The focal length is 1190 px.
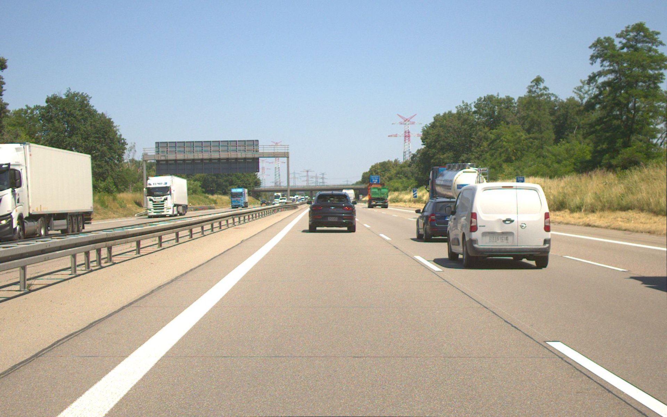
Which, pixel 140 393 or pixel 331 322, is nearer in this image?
pixel 140 393

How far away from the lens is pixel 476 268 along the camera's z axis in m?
25.0

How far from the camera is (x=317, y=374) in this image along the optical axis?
1014 cm

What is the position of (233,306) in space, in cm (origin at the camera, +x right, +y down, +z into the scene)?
(-133, 138, 1613)

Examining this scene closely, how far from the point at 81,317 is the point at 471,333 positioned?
4.90m

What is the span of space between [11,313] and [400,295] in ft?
19.3

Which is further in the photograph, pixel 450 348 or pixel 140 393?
pixel 450 348

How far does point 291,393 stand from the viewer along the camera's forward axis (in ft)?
30.1

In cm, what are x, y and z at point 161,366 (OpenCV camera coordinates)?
(-151, 143, 1061)

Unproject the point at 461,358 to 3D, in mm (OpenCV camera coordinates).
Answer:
(1222, 1439, 11179)

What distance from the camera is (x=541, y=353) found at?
11565 mm

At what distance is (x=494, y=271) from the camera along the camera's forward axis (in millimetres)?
23738

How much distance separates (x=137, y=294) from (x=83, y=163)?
3936 cm

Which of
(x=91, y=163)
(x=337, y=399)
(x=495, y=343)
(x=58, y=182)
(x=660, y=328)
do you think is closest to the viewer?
(x=337, y=399)

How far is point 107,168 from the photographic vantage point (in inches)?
2463

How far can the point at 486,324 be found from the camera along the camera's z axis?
557 inches

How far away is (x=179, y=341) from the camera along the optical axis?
1243 cm

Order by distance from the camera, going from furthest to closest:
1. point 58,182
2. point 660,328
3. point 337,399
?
point 58,182 > point 660,328 > point 337,399

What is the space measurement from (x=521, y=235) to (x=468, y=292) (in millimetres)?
4912

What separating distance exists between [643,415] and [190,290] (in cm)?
1156

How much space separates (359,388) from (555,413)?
1737 millimetres

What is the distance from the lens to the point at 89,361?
35.7 ft
